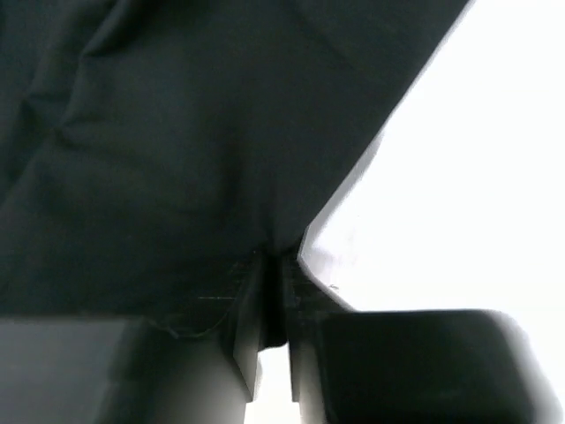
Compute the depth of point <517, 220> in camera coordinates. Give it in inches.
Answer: 4.1 inches
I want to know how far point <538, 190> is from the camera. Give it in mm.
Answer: 98 millimetres
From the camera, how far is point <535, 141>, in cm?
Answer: 9.2 centimetres
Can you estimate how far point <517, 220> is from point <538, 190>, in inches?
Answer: 0.4 inches
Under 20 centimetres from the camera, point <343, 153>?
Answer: yes
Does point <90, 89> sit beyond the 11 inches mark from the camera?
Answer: no
